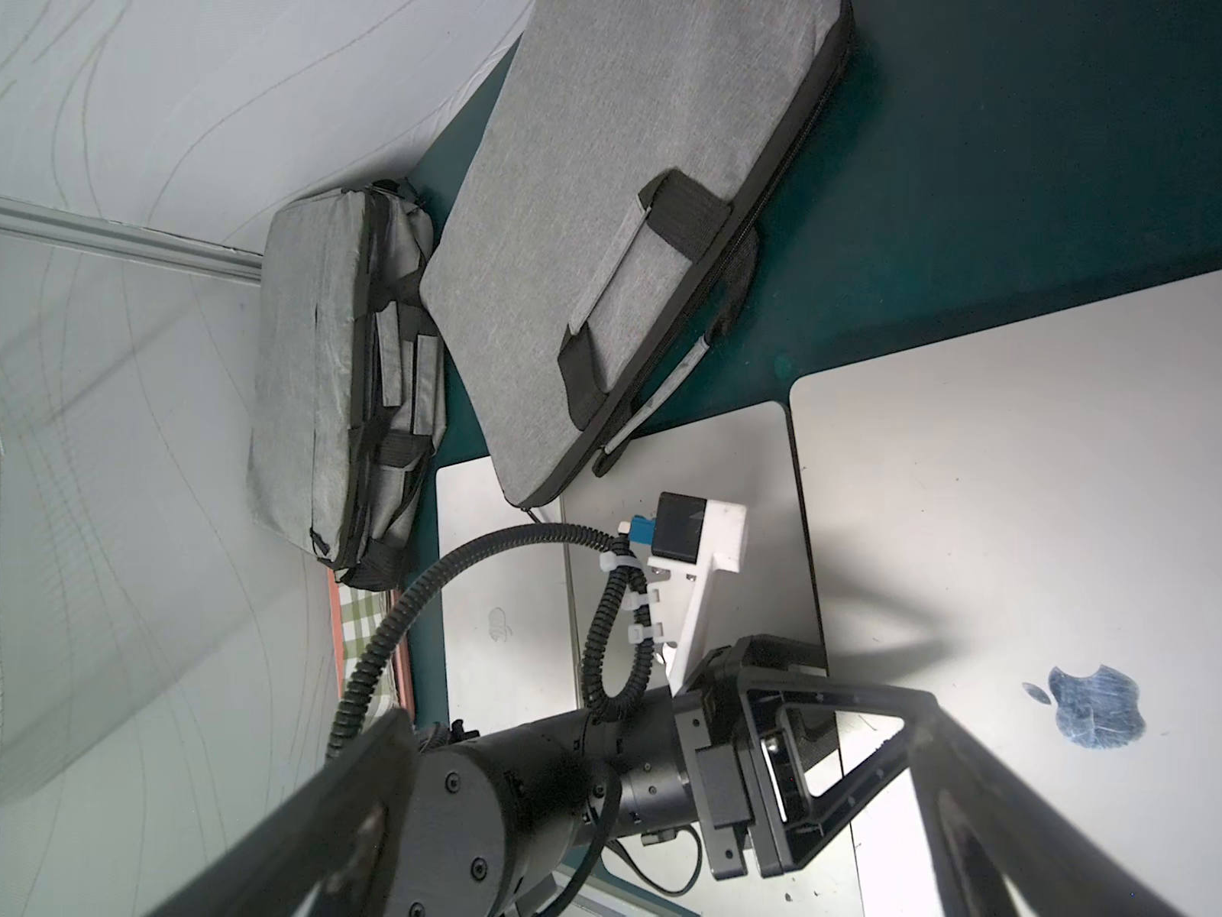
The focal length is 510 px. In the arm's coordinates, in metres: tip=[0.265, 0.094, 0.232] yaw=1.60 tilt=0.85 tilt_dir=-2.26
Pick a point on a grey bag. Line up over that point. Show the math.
Grey bag: pixel (663, 100)
Going straight down, the gripper lands at: (933, 578)
Offset right in the image ≈ -0.145 m
Offset up in the image ≈ 0.279 m
Image right, in the arm's axes = (cos(yaw), sin(yaw)) = (cos(1.60), sin(1.60)) = (-0.029, 1.000)
Image up, in the arm's axes = (-sin(yaw), cos(yaw)) = (-1.000, -0.029)
Move = offset right * image right + offset up * image up = -0.145 * (-0.029, 1.000) + 0.279 * (-1.000, -0.029) = (-0.275, -0.153) m
New position = tip + move = (0.265, 0.094) + (-0.275, -0.153) = (-0.010, -0.059) m
Distance to move = sqrt((-0.275)^2 + (-0.153)^2) = 0.315 m
Lined up before moving (within 0.02 m)? 0.315 >= 0.02, so no
